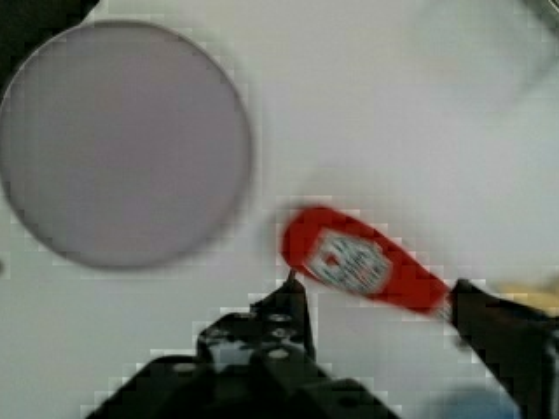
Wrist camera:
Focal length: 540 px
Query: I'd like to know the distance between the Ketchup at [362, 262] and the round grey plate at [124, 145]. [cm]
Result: 24.9 centimeters
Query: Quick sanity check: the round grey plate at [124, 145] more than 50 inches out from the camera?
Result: no
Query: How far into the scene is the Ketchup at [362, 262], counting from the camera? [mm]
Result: 514 millimeters
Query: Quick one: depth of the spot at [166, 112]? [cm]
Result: 50.3 centimeters
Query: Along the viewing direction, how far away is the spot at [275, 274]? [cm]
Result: 53.6 centimeters
